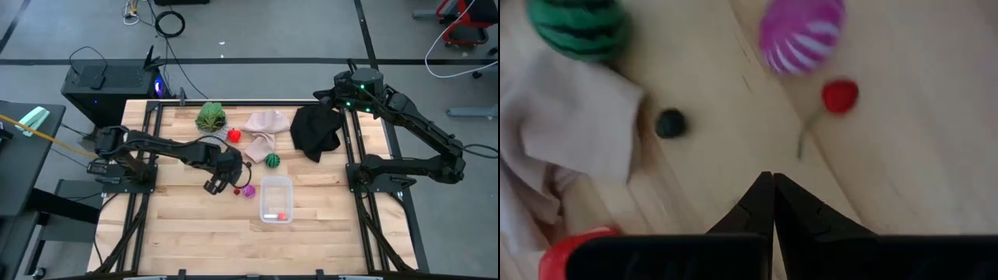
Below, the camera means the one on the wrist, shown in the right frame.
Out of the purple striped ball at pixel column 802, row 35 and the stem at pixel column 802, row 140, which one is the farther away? The stem
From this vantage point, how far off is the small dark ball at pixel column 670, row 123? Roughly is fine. 20 centimeters
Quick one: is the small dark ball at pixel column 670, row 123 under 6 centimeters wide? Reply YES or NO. YES
